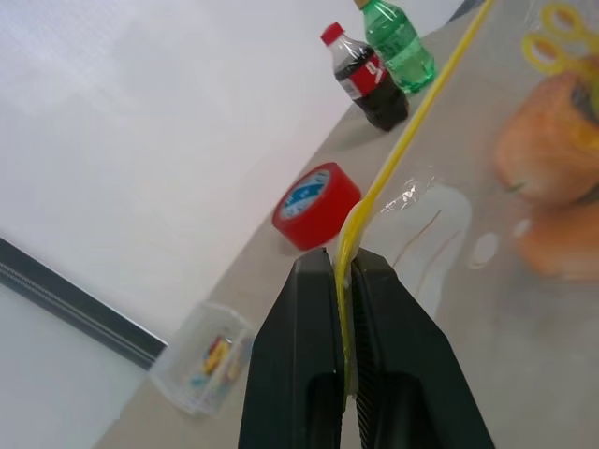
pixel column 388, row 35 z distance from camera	49.6cm.
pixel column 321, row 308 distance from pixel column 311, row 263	1.5cm.
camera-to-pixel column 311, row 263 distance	8.2cm.
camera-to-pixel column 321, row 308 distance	6.9cm.
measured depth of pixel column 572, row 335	18.9cm.
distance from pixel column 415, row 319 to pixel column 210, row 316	41.1cm.
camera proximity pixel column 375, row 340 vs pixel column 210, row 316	Pixel column 375, row 340.
